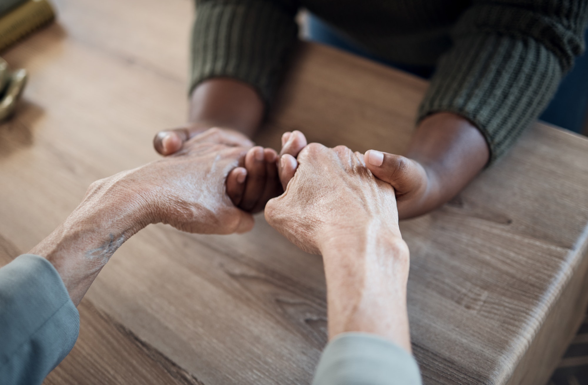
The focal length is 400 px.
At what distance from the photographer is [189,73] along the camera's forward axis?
70 centimetres

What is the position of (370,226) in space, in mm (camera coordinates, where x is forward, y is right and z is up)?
(397, 76, -34)

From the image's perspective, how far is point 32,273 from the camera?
37 centimetres

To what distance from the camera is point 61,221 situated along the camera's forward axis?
22.4 inches

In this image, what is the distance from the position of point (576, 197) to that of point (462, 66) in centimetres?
24

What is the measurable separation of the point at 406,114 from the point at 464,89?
0.38 ft

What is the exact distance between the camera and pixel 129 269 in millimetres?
532

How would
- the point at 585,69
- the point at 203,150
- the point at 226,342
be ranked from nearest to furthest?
the point at 226,342
the point at 203,150
the point at 585,69

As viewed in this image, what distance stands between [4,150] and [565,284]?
2.83 feet

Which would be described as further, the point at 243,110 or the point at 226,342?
the point at 243,110

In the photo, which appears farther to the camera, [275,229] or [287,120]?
[287,120]

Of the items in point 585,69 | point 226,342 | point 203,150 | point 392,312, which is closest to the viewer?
point 392,312

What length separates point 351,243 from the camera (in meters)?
0.39

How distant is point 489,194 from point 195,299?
0.43m

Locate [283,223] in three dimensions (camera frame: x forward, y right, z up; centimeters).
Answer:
(47, -1, -4)

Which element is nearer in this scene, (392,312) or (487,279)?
(392,312)

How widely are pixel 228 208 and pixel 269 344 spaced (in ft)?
0.59

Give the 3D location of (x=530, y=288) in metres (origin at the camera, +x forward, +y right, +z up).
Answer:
(0.48, 0.29, -0.12)

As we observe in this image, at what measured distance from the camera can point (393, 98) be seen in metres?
0.68

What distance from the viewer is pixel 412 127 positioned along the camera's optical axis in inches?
25.5

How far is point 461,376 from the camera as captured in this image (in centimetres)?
43

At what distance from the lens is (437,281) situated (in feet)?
1.66

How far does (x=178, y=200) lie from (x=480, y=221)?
1.33ft
